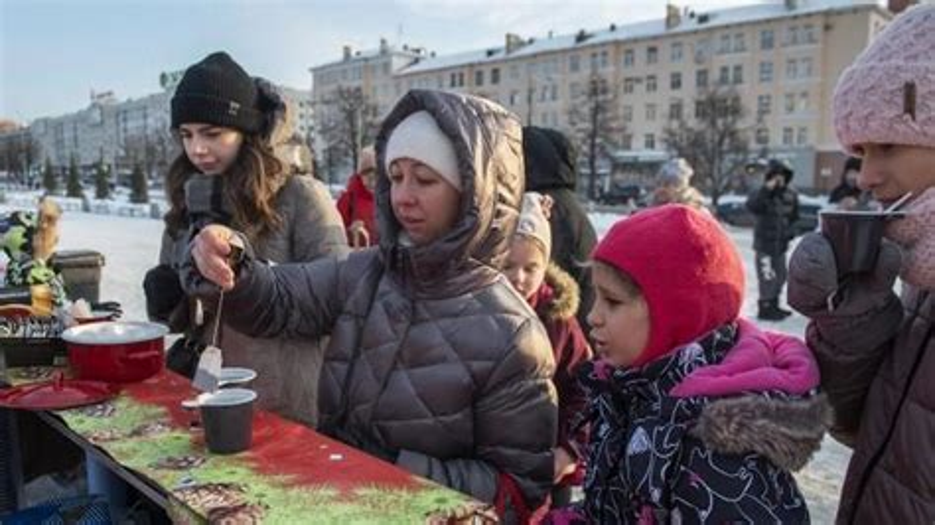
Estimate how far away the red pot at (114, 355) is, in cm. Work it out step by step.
Edge pixels: (60, 337), (165, 337)
Physical size ≈ 24.7 cm
Size in pixels = 165 − 60 = 105 px
Focal length ≈ 760 px
Depth = focal length × physical size / size in pixels = 760 × 24.7 / 105 = 178.8 cm
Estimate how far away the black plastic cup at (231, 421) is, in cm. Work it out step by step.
Edge pixels: (228, 388), (227, 454)
Physical size ≈ 11.5 cm
Size in pixels = √((228 − 227)² + (454 − 388)²) = 66 px
Depth = focal length × physical size / size in pixels = 760 × 11.5 / 66 = 132.4 cm
